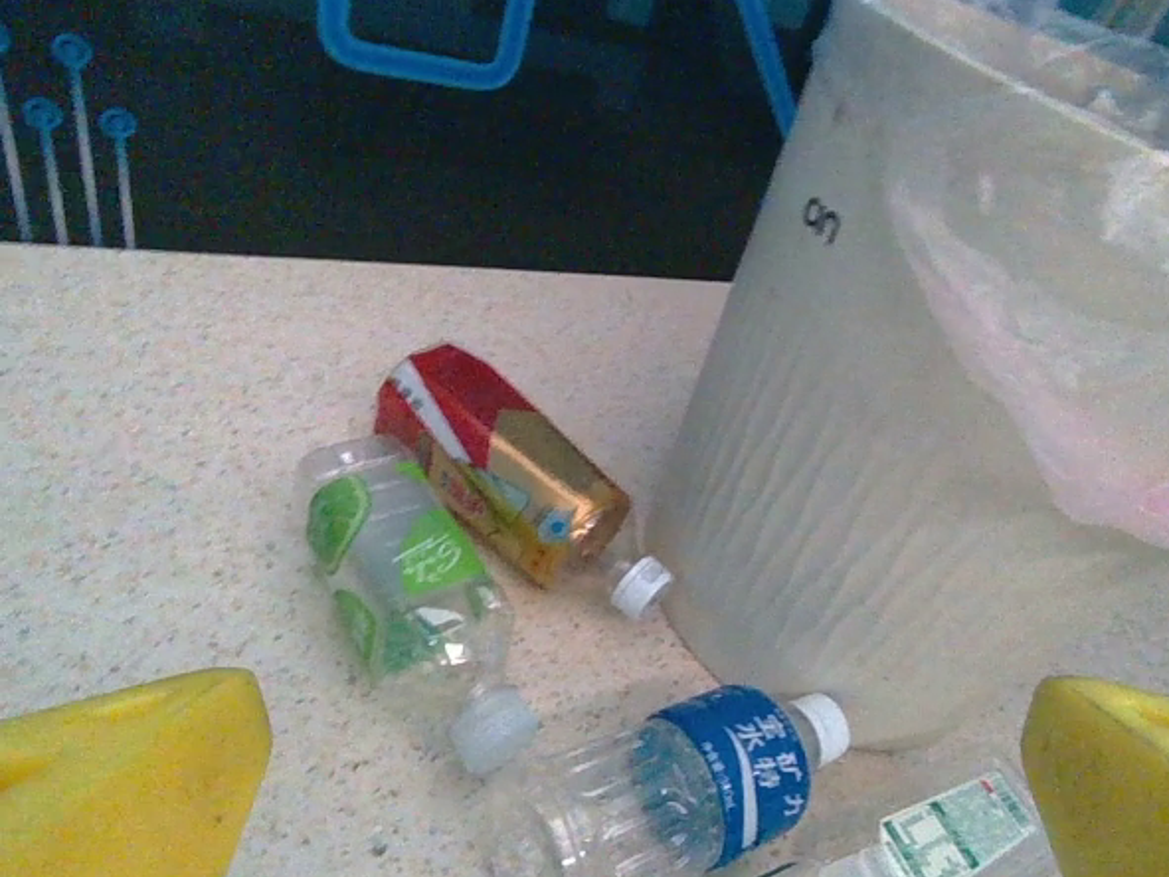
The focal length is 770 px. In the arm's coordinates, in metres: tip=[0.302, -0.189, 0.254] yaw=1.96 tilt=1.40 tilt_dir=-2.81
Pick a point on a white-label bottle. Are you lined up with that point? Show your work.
White-label bottle: at (930, 850)
Going straight down, the gripper lands: below the picture
Gap right in the picture ≈ 0.178 m
Gap up in the picture ≈ 0.085 m
Picture right, in the arm's axes = (cos(yaw), sin(yaw)) = (cos(1.96), sin(1.96)) = (-0.379, 0.925)
Picture up, in the arm's axes = (-sin(yaw), cos(yaw)) = (-0.925, -0.379)
Move = gap right × picture right + gap up × picture up = 0.178 × (-0.379, 0.925) + 0.085 × (-0.925, -0.379) = (-0.146, 0.132) m
New position = tip + move = (0.302, -0.189) + (-0.146, 0.132) = (0.156, -0.057) m
Distance to move = √((-0.146)² + 0.132²) = 0.197 m
Lined up (within 0.02 m)? 0.197 ≥ 0.02, so no
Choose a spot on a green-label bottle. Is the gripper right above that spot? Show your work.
Green-label bottle: at (406, 581)
Going straight down, the gripper lands: below the picture
Gap right in the picture ≈ -0.043 m
Gap up in the picture ≈ 0.159 m
Picture right, in the arm's axes = (cos(yaw), sin(yaw)) = (cos(1.96), sin(1.96)) = (-0.379, 0.925)
Picture up, in the arm's axes = (-sin(yaw), cos(yaw)) = (-0.925, -0.379)
Move = gap right × picture right + gap up × picture up = -0.043 × (-0.379, 0.925) + 0.159 × (-0.925, -0.379) = (-0.131, -0.100) m
New position = tip + move = (0.302, -0.189) + (-0.131, -0.100) = (0.171, -0.289) m
Distance to move = √((-0.131)² + (-0.100)²) = 0.165 m
Lined up (within 0.02 m)? 0.165 ≥ 0.02, so no
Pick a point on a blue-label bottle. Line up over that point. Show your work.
Blue-label bottle: at (683, 790)
Going straight down, the gripper lands: below the picture
Gap right in the picture ≈ 0.081 m
Gap up in the picture ≈ 0.098 m
Picture right, in the arm's axes = (cos(yaw), sin(yaw)) = (cos(1.96), sin(1.96)) = (-0.379, 0.925)
Picture up, in the arm's axes = (-sin(yaw), cos(yaw)) = (-0.925, -0.379)
Move = gap right × picture right + gap up × picture up = 0.081 × (-0.379, 0.925) + 0.098 × (-0.925, -0.379) = (-0.121, 0.038) m
New position = tip + move = (0.302, -0.189) + (-0.121, 0.038) = (0.181, -0.151) m
Distance to move = √((-0.121)² + 0.038²) = 0.127 m
Lined up before the move (within 0.02 m)? 0.127 ≥ 0.02, so no
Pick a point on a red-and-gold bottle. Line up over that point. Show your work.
Red-and-gold bottle: at (497, 468)
Going straight down, the gripper lands: below the picture
Gap right in the picture ≈ -0.018 m
Gap up in the picture ≈ 0.239 m
Picture right, in the arm's axes = (cos(yaw), sin(yaw)) = (cos(1.96), sin(1.96)) = (-0.379, 0.925)
Picture up, in the arm's axes = (-sin(yaw), cos(yaw)) = (-0.925, -0.379)
Move = gap right × picture right + gap up × picture up = -0.018 × (-0.379, 0.925) + 0.239 × (-0.925, -0.379) = (-0.214, -0.107) m
New position = tip + move = (0.302, -0.189) + (-0.214, -0.107) = (0.088, -0.296) m
Distance to move = √((-0.214)² + (-0.107)²) = 0.239 m
Lined up before the move (within 0.02 m)? 0.239 ≥ 0.02, so no
